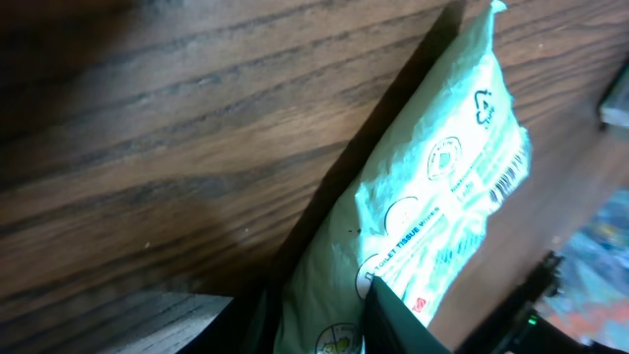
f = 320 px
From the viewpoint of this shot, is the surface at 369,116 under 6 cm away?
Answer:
No
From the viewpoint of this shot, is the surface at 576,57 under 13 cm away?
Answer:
No
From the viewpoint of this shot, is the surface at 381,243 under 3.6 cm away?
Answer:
No
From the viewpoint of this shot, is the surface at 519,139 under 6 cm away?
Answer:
No
